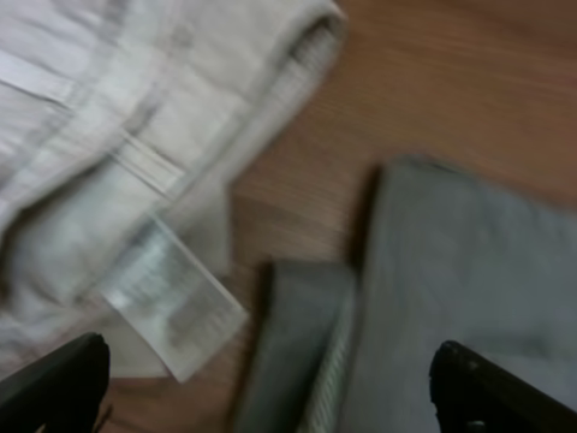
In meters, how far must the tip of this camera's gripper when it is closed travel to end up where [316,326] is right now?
0.092

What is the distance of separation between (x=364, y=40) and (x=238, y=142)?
11.3 cm

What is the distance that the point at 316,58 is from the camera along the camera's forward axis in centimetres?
18.5

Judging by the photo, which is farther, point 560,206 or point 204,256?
point 560,206

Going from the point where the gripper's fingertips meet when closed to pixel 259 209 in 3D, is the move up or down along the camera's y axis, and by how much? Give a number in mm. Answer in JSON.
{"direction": "up", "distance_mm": 37}

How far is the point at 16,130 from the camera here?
14.7 centimetres

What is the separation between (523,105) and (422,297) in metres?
0.132

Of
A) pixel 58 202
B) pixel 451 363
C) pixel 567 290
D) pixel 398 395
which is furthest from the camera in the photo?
pixel 567 290

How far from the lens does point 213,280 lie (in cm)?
16.2

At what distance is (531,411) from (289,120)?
17.5cm

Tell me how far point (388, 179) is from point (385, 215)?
0.79 inches

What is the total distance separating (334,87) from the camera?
0.727ft

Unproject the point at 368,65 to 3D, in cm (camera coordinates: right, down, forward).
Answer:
(4.6, -8.8, 22.8)

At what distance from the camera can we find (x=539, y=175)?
0.716 feet

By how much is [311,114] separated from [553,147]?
0.453 feet

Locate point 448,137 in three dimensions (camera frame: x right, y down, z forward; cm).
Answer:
(8.9, -4.4, 22.0)

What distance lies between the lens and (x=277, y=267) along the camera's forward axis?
0.190 meters

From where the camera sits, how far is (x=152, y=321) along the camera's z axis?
15.5cm

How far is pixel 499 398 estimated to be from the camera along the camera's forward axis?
2.78 inches

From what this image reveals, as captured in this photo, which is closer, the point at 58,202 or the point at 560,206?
the point at 58,202

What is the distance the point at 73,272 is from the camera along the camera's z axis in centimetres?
15.0

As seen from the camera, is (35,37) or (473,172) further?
(473,172)

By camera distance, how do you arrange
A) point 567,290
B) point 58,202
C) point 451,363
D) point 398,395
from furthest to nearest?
point 567,290
point 398,395
point 58,202
point 451,363

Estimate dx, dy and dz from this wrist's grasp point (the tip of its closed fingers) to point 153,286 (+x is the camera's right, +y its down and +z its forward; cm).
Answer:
(-5.0, -0.5, 6.1)

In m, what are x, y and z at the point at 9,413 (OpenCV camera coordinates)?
(-0.044, 0.031, 0.059)

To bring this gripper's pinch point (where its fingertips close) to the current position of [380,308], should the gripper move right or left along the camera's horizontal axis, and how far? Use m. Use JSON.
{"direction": "right", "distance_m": 0.049}

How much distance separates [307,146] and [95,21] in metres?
0.113
